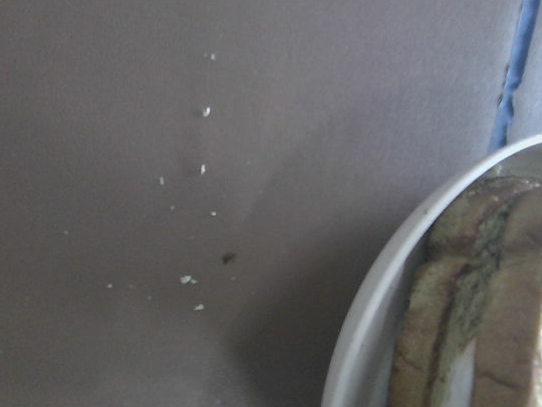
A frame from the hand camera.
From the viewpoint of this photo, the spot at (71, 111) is 145 mm away.
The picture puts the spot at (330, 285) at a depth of 182 mm.
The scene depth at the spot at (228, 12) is 157 mm.
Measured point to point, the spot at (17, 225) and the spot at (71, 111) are 38 mm apart.
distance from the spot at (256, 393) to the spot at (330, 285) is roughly 49 mm
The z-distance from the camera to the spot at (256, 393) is 176 mm.
